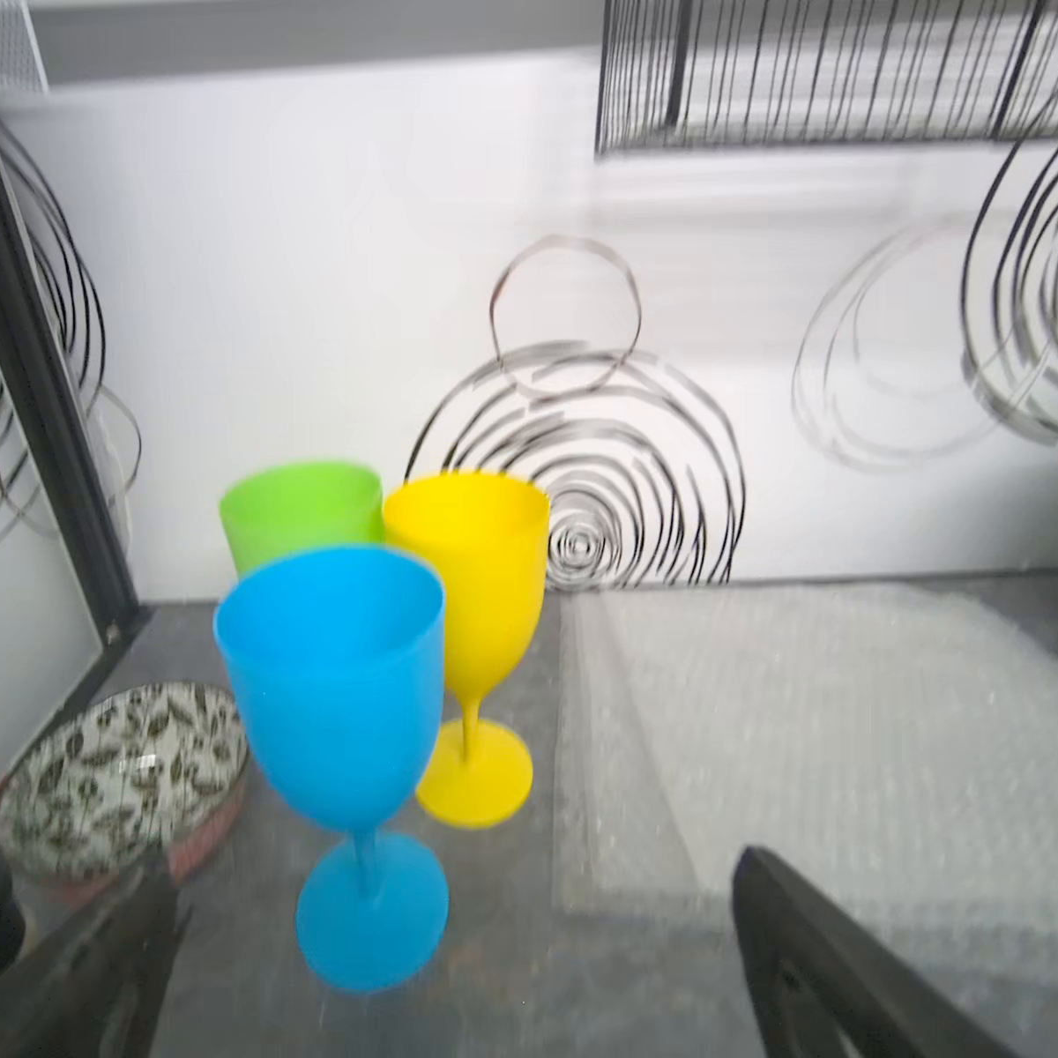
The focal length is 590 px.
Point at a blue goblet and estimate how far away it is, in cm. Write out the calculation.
Position in the image: (331, 626)
Edge pixels: (312, 551), (424, 963)
Apparent size = sqrt((424 - 312)^2 + (963 - 551)^2) = 427 px
Actual size ≈ 18.4 cm
Distance from the camera = focal length * actual size / apparent size = 590 * 18.4 / 427 = 25.4 cm
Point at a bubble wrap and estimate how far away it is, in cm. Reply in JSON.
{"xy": [854, 725], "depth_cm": 37.6}
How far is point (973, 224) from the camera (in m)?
0.444
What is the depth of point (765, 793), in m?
0.335
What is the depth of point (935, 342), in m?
0.482
